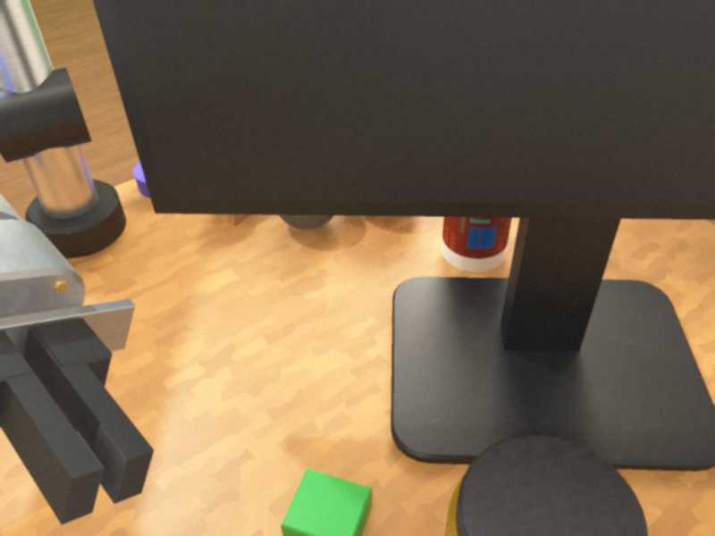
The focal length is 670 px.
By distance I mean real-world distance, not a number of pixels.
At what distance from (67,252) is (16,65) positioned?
16.1 centimetres

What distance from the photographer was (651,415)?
447 mm

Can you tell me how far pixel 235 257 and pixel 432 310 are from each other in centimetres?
18.4

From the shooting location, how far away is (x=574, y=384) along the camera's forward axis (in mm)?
468

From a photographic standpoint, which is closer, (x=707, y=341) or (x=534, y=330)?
(x=534, y=330)

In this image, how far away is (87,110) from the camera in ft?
8.22

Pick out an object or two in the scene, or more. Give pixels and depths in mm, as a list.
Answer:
- monitor [461, 145]: 363 mm

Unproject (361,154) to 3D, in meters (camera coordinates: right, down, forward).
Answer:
(0.002, -0.063, 0.370)

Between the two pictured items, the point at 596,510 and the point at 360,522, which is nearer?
the point at 596,510

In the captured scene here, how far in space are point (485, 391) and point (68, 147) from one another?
38.3 centimetres

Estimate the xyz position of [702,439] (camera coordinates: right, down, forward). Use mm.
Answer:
(224, 111, 433)

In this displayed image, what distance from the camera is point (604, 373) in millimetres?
474

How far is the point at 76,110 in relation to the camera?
520mm

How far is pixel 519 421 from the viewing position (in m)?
0.45

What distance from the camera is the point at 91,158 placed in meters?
2.27

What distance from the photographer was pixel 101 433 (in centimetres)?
22.0

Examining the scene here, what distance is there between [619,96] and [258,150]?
19.2 cm
